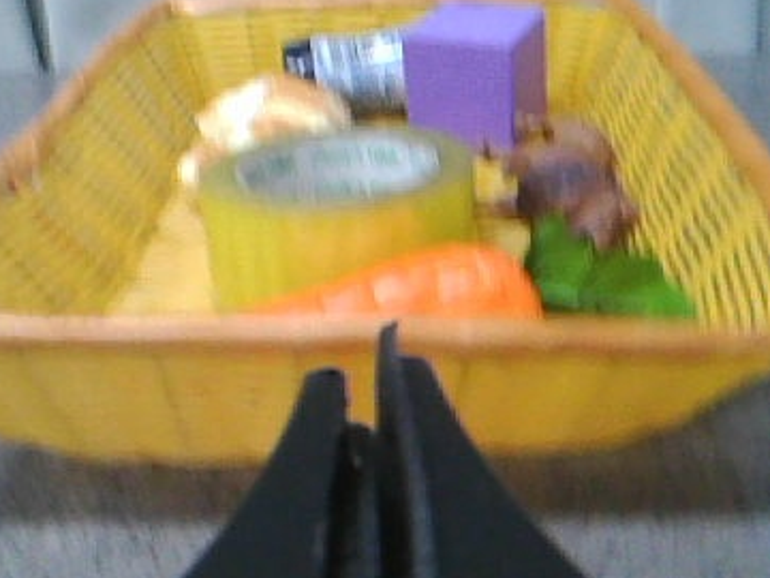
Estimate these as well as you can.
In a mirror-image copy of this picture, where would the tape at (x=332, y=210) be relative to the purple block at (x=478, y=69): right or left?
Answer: Right
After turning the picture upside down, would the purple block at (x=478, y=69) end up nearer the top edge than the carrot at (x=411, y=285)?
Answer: No
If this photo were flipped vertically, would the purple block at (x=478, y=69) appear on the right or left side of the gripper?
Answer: Right
